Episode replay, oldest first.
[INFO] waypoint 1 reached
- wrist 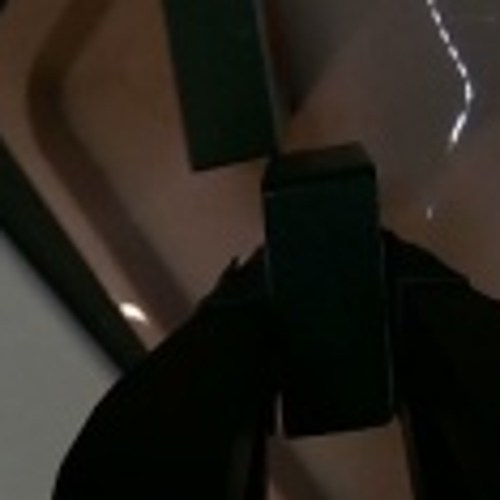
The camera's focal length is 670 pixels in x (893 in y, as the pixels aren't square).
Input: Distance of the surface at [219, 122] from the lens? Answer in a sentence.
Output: The z-distance from the camera to the surface at [219, 122] is 148 mm.
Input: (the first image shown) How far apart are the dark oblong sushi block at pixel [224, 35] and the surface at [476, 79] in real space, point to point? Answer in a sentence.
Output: Going straight from the dark oblong sushi block at pixel [224, 35] to the surface at [476, 79] covers 75 mm.
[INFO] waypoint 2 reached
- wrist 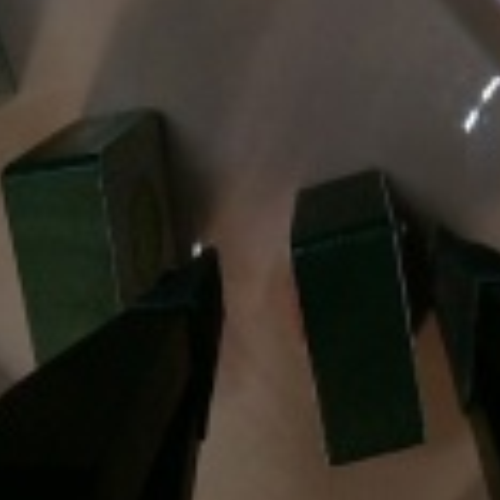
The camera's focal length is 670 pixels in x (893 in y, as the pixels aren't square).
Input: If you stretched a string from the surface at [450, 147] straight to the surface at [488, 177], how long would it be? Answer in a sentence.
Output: In the real scene, the surface at [450, 147] and the surface at [488, 177] are separated by 11 mm, point to point.
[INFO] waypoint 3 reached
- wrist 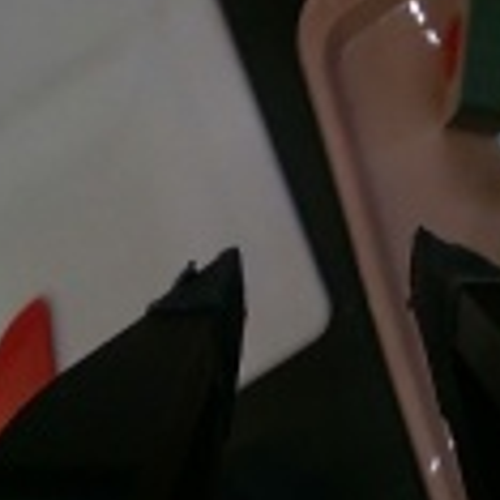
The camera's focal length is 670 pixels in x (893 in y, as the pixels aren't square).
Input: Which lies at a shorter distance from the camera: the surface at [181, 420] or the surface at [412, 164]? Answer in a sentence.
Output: Comparing how far the surface at [181, 420] and the surface at [412, 164] are from the camera, the nearer is the surface at [181, 420].
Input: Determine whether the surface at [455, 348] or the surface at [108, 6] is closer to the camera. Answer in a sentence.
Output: Between the surface at [455, 348] and the surface at [108, 6], the lens is nearest to the surface at [455, 348].
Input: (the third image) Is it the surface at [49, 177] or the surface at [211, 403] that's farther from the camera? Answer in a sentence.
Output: Between the surface at [49, 177] and the surface at [211, 403], the greater distance from the camera belongs to the surface at [49, 177].
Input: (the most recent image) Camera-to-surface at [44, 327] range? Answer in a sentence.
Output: The camera's distance to the surface at [44, 327] comes out to 264 mm.
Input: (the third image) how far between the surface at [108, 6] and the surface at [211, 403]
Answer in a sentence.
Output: The vector from the surface at [108, 6] to the surface at [211, 403] has a length of 179 mm.
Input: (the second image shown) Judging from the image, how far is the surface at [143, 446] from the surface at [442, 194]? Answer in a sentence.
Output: A straight line from the surface at [143, 446] to the surface at [442, 194] would be 93 mm long.
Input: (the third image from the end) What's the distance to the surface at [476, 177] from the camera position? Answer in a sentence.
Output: The scene depth at the surface at [476, 177] is 182 mm.
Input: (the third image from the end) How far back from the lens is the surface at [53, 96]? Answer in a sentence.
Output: The range from the camera to the surface at [53, 96] is 189 mm.
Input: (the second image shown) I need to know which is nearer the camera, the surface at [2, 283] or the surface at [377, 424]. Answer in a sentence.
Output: Comparing how far the surface at [2, 283] and the surface at [377, 424] are from the camera, the nearer is the surface at [377, 424].
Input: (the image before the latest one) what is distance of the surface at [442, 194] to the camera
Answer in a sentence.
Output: The surface at [442, 194] lies at roughly 159 mm from the camera.
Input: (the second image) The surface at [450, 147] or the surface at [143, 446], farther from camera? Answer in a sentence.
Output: Ranking the surface at [450, 147] and the surface at [143, 446] by depth, the farther comes out as the surface at [450, 147].
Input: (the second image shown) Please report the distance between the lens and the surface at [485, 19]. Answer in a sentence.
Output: The distance between the lens and the surface at [485, 19] is 147 mm.
